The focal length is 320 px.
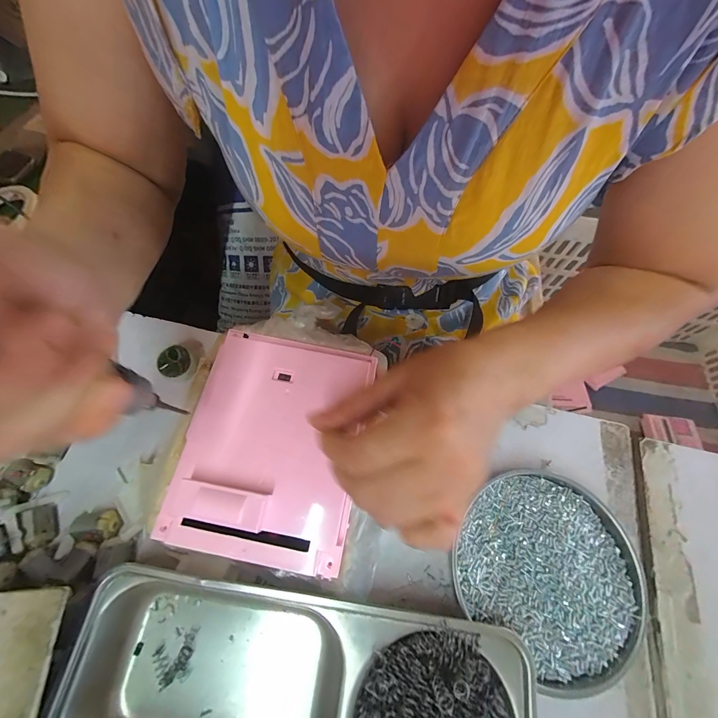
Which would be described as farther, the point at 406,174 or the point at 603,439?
the point at 603,439

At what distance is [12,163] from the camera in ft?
1.27

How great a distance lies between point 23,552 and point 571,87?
0.44m

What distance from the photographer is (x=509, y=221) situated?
0.20 meters

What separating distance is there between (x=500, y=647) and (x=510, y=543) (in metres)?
0.07

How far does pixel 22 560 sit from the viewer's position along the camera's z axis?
22.7 cm

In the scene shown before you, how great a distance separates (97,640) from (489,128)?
1.250 ft

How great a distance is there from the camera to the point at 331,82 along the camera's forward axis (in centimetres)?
15.7

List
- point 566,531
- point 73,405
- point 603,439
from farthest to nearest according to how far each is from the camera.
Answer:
point 603,439 > point 566,531 > point 73,405

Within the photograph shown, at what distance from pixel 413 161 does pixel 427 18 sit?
0.06 metres

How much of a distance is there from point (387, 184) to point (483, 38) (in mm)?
72

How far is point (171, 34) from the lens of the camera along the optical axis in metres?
0.17

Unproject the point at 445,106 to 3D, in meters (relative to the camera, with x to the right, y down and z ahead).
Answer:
(0.043, -0.127, 0.160)

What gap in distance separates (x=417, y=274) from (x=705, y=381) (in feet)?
4.46

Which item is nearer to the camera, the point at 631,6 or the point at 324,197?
the point at 631,6

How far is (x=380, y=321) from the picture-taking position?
379mm

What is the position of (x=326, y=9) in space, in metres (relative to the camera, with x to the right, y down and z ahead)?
(-0.014, -0.152, 0.138)

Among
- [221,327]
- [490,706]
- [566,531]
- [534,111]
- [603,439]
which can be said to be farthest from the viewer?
[221,327]

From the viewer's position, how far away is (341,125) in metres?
0.17

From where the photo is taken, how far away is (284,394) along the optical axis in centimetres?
24.2

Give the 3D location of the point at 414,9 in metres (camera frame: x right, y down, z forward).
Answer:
(0.025, -0.159, 0.145)

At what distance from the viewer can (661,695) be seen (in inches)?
8.74

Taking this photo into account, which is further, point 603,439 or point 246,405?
point 603,439
